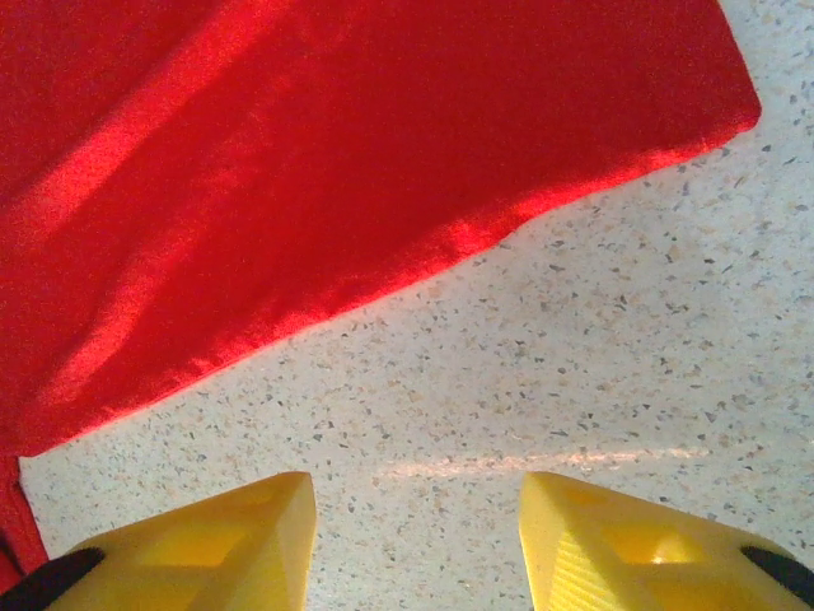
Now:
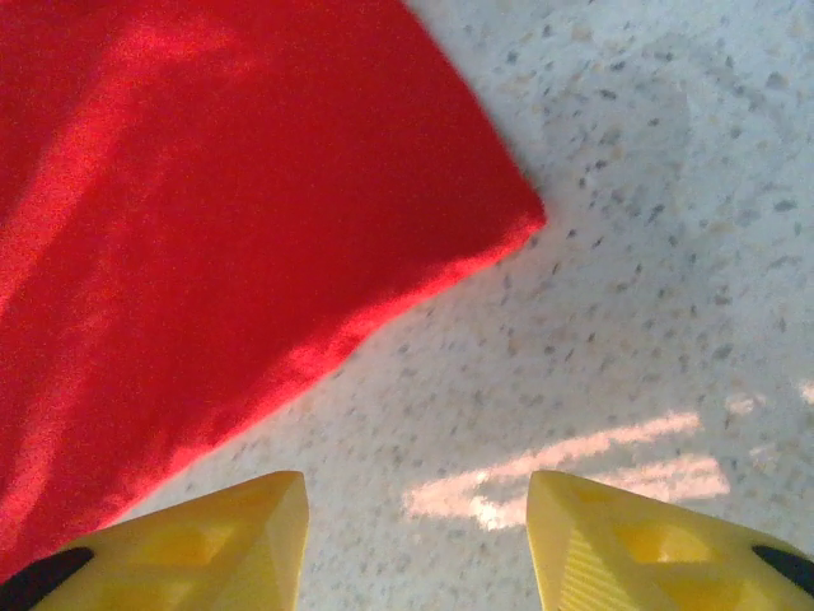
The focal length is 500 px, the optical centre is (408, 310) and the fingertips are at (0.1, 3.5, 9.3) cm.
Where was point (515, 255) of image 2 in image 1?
[704, 161]
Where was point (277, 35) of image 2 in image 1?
out of view
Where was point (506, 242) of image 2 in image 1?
[709, 140]
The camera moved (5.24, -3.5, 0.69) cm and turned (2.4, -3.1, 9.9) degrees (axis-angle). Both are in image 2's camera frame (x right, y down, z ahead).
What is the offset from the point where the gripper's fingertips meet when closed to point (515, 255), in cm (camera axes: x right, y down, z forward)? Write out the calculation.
Match in image 1: (704, 161)
Lens distortion: small
With the camera's turn undone = (704, 161) rotated by (-2.4, 3.1, -9.9) degrees = (708, 127)
Parallax in x = 708 − 515 = 193 px
Pixels from centre = 708 − 408 = 300 px
Depth = (focal length × move right − pixels from centre × move ahead) ÷ parallax = (500 × 5.24 − 300 × 0.69) ÷ 193 = (2620 − 207) ÷ 193 = 2413 ÷ 193 = 12.5 cm
Right of the camera = (x − centre x) × depth ÷ focal length = (515 − 408) × 12.5 ÷ 500 = 2.7 cm
Down from the camera = (y − centre y) × depth ÷ focal length = (255 − 310) × 12.5 ÷ 500 = -1.4 cm
Offset = (right, down, depth) − fingertips = (2.7, -1.4, 12.5) − (0.1, 3.5, 9.3) = (2.6, -4.9, 3.2) cm
Would the fingertips close on that exact spot? no
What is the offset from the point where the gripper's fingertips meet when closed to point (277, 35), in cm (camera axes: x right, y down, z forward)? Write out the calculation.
Match in image 1: out of view, so can't triangulate
Depth by eye ≈ 12.5 cm
Right of the camera = (x − centre x) × depth ÷ focal length = (277 − 408) × 12.5 ÷ 500 = -3.3 cm
Down from the camera = (y − centre y) × depth ÷ focal length = (35 − 310) × 12.5 ÷ 500 = -6.9 cm
Offset = (right, down, depth) − fingertips = (-3.3, -6.9, 12.5) − (0.1, 3.5, 9.3) = (-3.4, -10.4, 3.2) cm
Would the fingertips close on that exact spot? no
